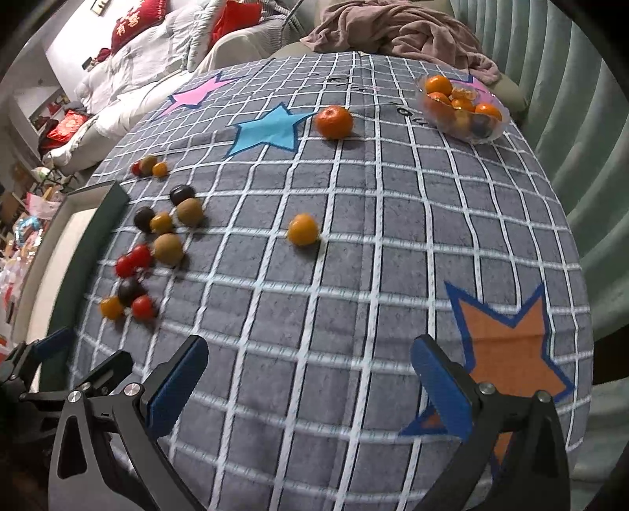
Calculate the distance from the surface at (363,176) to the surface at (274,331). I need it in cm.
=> approx 14.6 centimetres
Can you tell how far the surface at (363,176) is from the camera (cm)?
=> Roughly 19.6 centimetres from the viewpoint.
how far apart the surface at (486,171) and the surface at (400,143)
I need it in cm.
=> Approximately 10.0 centimetres.
